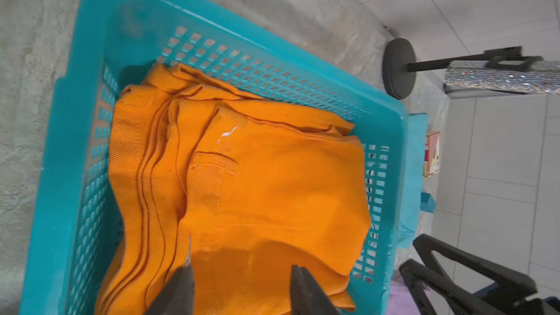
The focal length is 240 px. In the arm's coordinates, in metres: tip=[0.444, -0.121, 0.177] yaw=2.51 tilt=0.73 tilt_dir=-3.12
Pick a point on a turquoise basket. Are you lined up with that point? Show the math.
Turquoise basket: at (144, 21)
Where the gripper would land if lowered straight down: (159, 191)
Error right in the image: about -0.017 m
Error up in the image: about 0.109 m
Image right, in the arm's axes = (cos(yaw), sin(yaw)) = (cos(2.51), sin(2.51)) = (-0.807, 0.590)
Image up, in the arm's axes = (-sin(yaw), cos(yaw)) = (-0.590, -0.807)
Move = error right * image right + error up * image up = -0.017 * (-0.807, 0.590) + 0.109 * (-0.590, -0.807) = (-0.051, -0.098) m
New position = tip + move = (0.444, -0.121) + (-0.051, -0.098) = (0.393, -0.219) m
Distance to move = sqrt((-0.051)^2 + (-0.098)^2) = 0.110 m
Lined up (within 0.02 m)? 0.110 >= 0.02, so no
